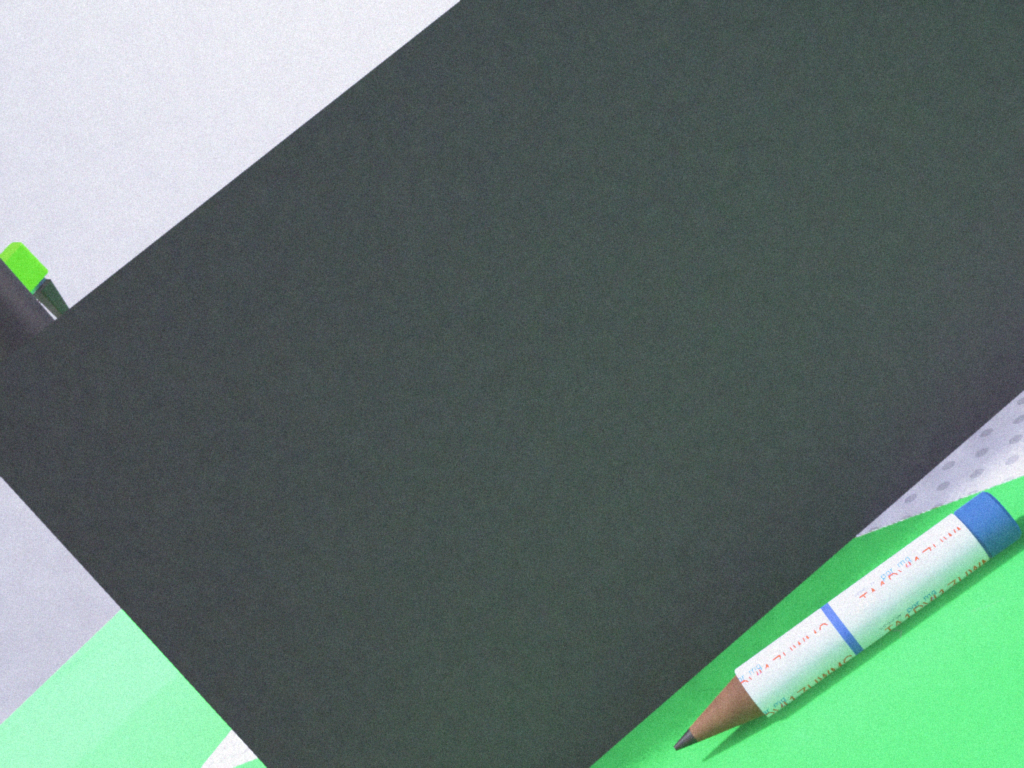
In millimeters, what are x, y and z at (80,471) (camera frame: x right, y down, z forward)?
(-130, 26, 376)

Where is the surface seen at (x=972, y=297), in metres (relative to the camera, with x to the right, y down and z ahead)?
(0.157, -0.030, 0.424)

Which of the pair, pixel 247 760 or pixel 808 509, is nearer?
pixel 808 509

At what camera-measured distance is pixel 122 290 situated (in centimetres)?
37.3

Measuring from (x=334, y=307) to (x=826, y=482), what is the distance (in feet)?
0.57

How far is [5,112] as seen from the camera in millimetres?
3560

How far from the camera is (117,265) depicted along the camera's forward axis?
12.078 feet

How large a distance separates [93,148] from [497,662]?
3.42 m

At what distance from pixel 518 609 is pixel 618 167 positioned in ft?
0.48

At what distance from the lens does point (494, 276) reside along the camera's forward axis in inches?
15.48

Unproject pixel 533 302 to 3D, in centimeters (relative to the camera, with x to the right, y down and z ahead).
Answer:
(0.7, -2.6, 39.6)

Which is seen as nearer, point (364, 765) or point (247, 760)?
point (364, 765)

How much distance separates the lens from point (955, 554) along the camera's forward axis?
0.35 meters

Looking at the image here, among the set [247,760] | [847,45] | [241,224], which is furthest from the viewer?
[247,760]

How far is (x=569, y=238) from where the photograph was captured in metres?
0.40

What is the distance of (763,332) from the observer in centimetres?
41.1

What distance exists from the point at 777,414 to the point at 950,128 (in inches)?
4.43

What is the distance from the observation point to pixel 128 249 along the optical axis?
3.64 meters

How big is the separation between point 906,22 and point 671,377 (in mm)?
141

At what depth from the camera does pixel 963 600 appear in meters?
0.35

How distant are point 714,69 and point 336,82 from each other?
9.638ft

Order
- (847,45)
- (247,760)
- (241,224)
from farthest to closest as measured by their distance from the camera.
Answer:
(247,760), (847,45), (241,224)

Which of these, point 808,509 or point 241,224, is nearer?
point 241,224
